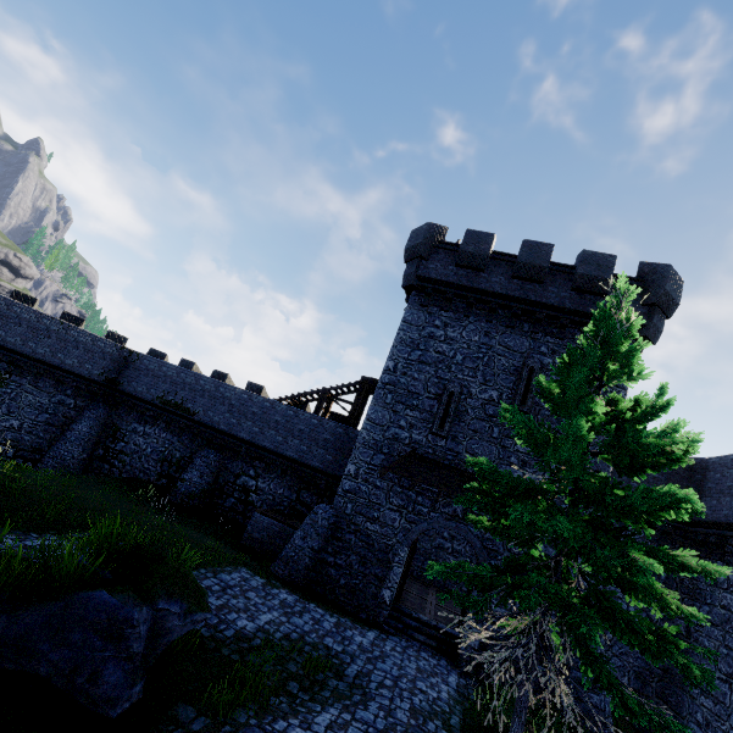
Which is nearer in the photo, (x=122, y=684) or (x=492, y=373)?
(x=122, y=684)

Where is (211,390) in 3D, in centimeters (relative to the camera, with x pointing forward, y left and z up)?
(2274, 903, -143)

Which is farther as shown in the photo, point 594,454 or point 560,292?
point 560,292

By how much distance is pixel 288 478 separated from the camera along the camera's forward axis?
20.7m

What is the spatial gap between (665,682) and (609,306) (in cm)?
1540

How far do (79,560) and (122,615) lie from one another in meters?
1.37

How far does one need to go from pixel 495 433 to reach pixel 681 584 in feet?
30.5

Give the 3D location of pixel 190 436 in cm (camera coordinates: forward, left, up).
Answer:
(2260, 1020, -405)

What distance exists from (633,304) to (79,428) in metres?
29.3

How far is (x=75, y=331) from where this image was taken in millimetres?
23318

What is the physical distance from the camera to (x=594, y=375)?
862 cm

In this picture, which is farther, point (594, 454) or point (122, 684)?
point (594, 454)

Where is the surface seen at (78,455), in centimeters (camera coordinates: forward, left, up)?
(2234, 1657, -514)

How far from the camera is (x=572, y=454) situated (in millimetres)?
6986

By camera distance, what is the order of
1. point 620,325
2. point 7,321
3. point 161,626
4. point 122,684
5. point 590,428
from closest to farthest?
point 122,684, point 161,626, point 590,428, point 620,325, point 7,321

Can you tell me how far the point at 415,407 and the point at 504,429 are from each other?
3754 mm

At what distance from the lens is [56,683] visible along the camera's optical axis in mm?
5387

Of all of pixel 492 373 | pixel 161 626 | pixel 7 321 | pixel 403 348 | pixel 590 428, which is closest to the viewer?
pixel 161 626

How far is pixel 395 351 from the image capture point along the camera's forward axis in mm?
18079

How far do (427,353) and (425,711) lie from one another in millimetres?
12338

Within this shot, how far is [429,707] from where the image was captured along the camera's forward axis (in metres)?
9.64

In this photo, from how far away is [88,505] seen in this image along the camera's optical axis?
564 inches

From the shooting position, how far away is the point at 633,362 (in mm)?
8189
